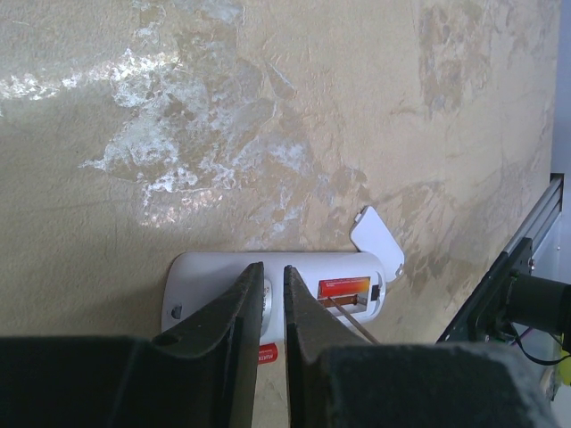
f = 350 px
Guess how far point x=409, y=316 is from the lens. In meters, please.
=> roughly 0.298 m
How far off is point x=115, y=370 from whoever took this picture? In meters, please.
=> roughly 0.031 m
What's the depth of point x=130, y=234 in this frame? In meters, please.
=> roughly 0.132 m
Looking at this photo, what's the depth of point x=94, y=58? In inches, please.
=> roughly 4.6 in
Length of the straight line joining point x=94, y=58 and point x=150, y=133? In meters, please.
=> roughly 0.030 m
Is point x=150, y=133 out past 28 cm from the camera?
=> no
